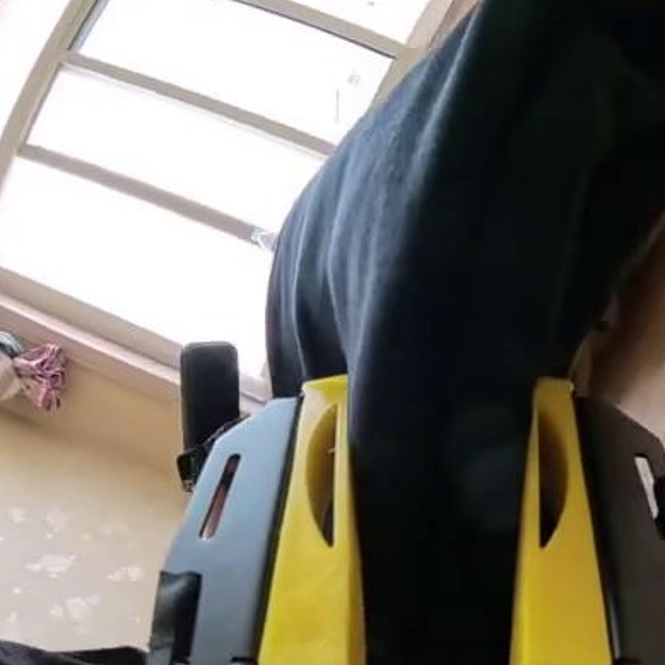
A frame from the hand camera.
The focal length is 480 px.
Q: How long would a straight line from pixel (64, 207) to pixel (243, 53) be? I need it in feet.
A: 3
Q: Tell me how far it is between pixel (117, 426) and pixel (308, 74). I need it in feet.
A: 4
Q: Depth to pixel (64, 207), please. I need it in feet.
A: 5
